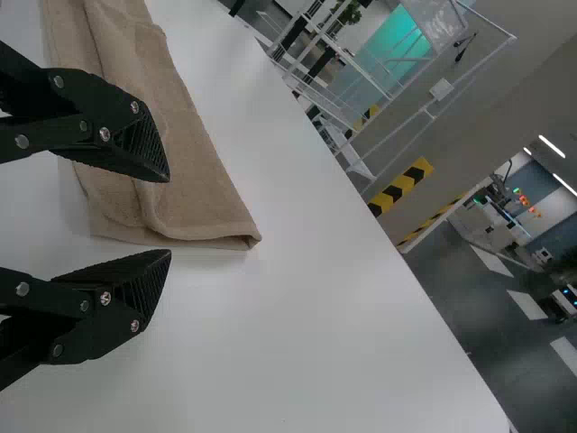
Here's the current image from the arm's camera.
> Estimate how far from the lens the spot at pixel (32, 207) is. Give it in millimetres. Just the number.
236
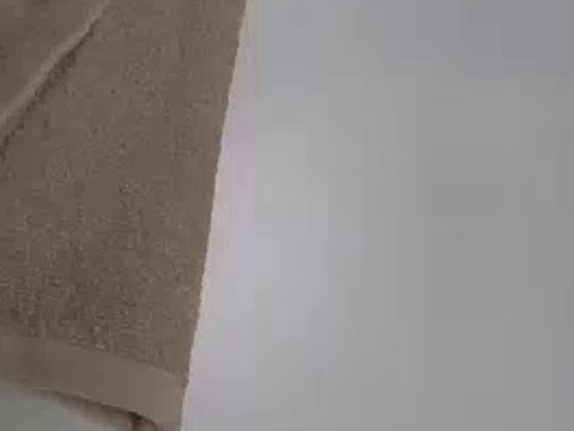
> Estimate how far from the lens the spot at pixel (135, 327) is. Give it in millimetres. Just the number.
258
